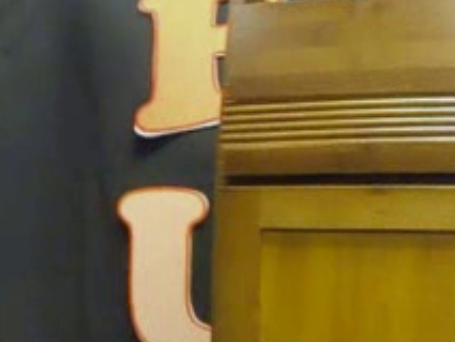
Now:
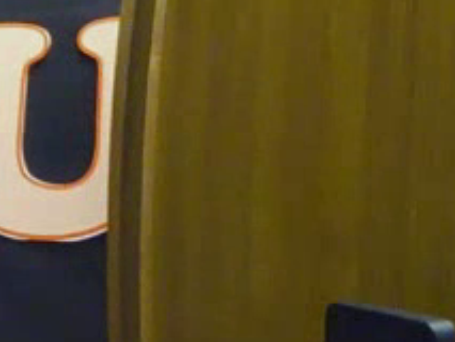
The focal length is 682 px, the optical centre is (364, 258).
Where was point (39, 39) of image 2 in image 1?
[198, 203]
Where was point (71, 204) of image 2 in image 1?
out of view
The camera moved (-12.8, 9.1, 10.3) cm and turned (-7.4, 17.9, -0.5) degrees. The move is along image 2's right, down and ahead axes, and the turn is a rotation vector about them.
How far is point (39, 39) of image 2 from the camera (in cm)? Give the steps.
Match in image 1: (198, 203)
Lens distortion: too large to triangulate
Depth ≈ 77.6 cm
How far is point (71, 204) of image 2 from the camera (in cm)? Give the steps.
Match in image 1: out of view, so can't triangulate
Depth ≈ 80.6 cm
